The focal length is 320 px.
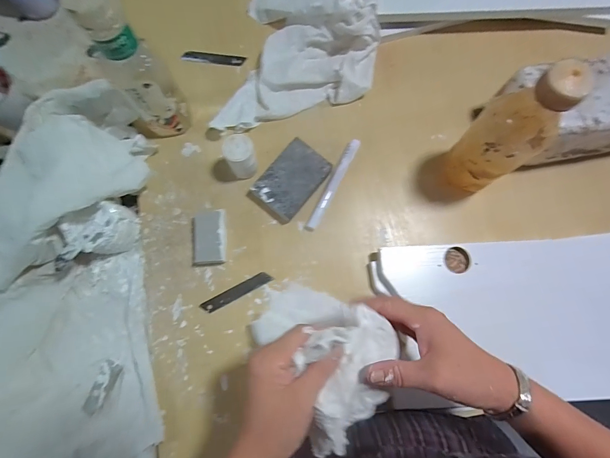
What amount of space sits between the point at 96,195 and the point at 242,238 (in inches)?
7.08

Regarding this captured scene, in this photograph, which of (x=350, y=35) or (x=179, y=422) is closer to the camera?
(x=179, y=422)

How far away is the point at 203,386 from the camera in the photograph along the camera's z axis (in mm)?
405

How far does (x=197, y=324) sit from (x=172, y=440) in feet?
0.452

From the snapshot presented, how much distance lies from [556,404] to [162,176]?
0.499m

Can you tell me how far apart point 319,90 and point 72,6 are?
301mm

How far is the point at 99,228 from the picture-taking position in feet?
1.280

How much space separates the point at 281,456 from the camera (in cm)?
25.7

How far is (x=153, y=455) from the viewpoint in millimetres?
398

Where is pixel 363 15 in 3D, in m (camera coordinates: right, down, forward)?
(0.078, -0.287, 0.433)

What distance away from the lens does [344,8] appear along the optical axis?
0.430 m

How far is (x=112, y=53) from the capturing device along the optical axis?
0.324 metres

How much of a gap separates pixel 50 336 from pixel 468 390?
49.3 centimetres

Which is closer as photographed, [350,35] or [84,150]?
[84,150]

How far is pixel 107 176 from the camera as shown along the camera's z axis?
1.301ft

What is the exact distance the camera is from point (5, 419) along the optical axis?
0.401 metres

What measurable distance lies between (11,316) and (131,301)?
0.158 meters

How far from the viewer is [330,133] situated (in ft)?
1.579

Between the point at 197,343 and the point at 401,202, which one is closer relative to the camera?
the point at 197,343

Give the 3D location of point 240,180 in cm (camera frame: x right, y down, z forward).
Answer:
(-9.2, -6.9, 46.0)

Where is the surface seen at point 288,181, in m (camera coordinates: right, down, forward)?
(-0.023, -0.065, 0.436)
